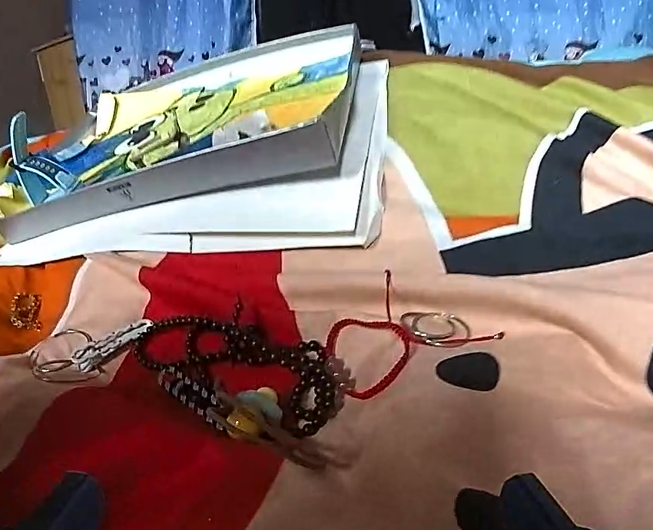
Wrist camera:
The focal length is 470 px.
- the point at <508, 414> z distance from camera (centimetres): 17.4
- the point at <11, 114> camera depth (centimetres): 196.6
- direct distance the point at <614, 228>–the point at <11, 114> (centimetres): 258.7
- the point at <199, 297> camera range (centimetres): 28.5
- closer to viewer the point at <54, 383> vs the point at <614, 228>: point at <54, 383>
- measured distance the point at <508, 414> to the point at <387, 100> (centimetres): 29.2
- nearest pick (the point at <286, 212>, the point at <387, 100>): point at <286, 212>
